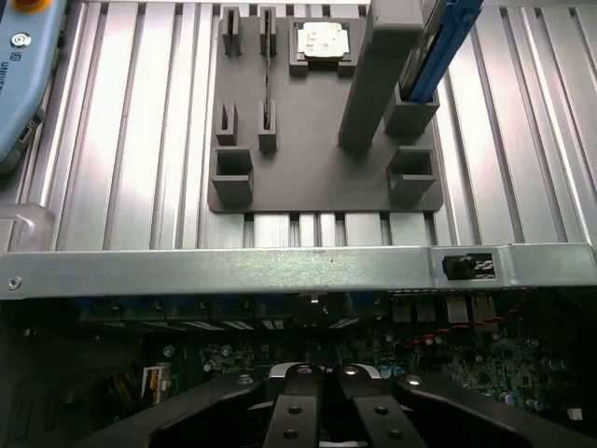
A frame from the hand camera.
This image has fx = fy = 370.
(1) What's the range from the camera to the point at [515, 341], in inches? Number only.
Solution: 10.8
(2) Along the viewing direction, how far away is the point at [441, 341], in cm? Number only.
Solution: 26.6
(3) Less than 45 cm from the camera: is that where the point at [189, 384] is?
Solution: Yes.
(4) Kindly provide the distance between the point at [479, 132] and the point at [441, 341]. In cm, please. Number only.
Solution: 21.2
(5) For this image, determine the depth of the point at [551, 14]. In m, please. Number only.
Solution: 0.409
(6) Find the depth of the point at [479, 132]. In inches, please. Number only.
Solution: 14.1
